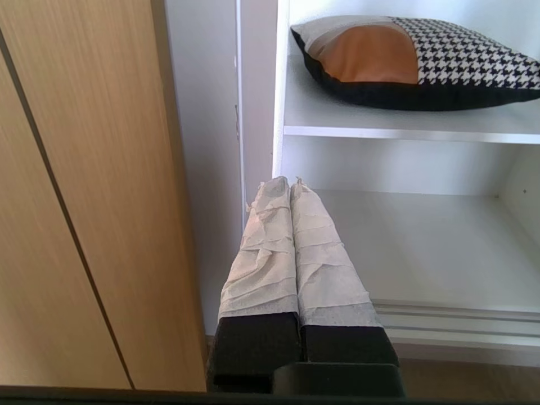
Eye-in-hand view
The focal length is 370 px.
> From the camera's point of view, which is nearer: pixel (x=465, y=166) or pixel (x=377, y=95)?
pixel (x=377, y=95)
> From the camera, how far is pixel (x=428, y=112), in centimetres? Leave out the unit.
64.7
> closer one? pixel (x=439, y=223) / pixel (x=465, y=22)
pixel (x=465, y=22)
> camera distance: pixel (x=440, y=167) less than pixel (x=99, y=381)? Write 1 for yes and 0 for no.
0
